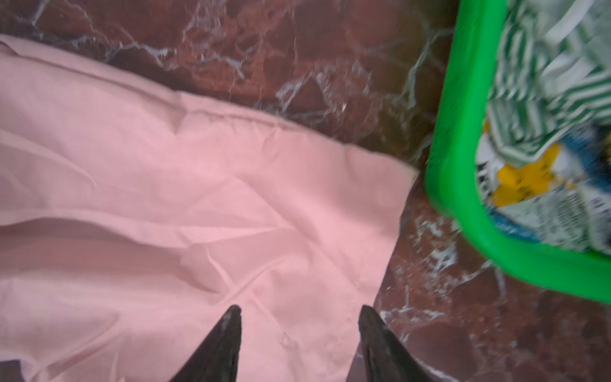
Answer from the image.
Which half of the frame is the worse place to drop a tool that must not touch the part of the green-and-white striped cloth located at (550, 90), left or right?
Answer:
right
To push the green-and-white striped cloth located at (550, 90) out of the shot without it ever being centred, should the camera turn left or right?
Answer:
left
